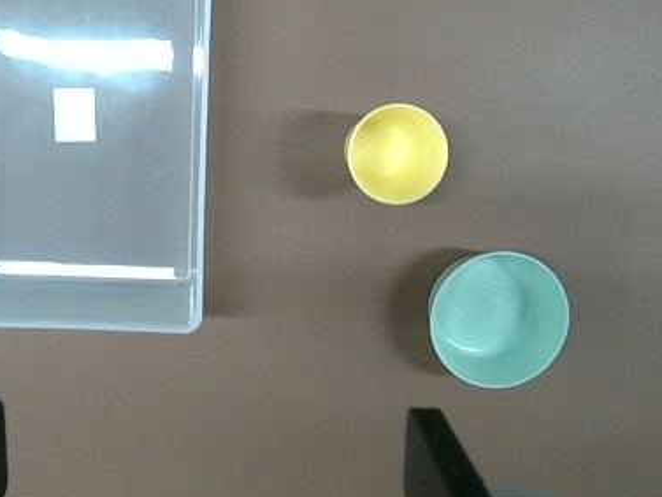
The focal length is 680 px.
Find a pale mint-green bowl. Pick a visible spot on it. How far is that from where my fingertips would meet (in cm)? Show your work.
Where the fingertips would meet: pixel (206, 445), depth ≈ 16.4 cm
Pale mint-green bowl: pixel (499, 313), depth ≈ 61.8 cm
Ahead = object depth - fingertip depth = 61.8 - 16.4 = 45.4 cm
Right of the fingertips ≈ 23.8 cm
Down from the fingertips ≈ 5.2 cm
Straight-line distance = √(ahead² + right² + down²) = √(45.4² + 23.8² + 5.2²) = 51.5 cm
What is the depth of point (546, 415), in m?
0.633
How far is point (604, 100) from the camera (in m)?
0.599
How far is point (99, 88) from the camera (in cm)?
58.8
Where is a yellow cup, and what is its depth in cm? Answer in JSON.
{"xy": [397, 144], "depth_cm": 59.3}
